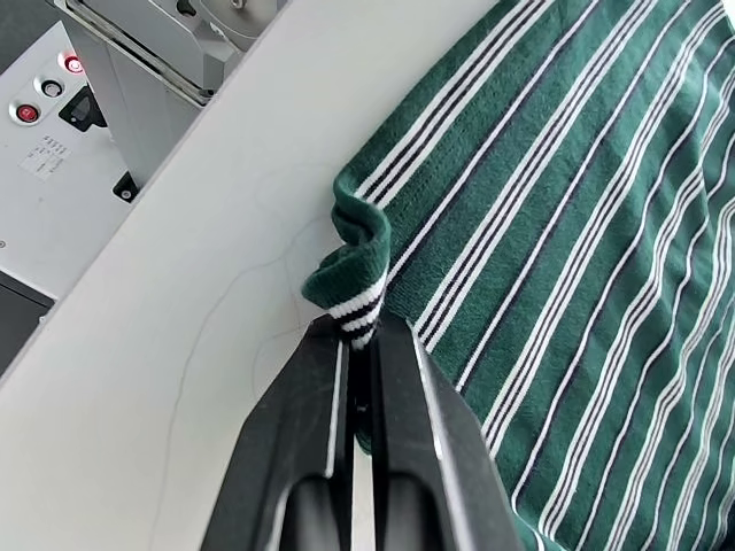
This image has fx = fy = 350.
> How far does the point at [656, 462] lie from the point of view of this shot? In centimetres, please. Number only.
15.0
> the point at [651, 184] further from lens than the point at [75, 411]
True or false?
True
> need distance the point at [92, 441] to the point at [187, 357]
In centimetres, please. Number only.
3.2
> What depth does the camera see the point at [636, 421] at? In centimetres, please. Number only.
14.3
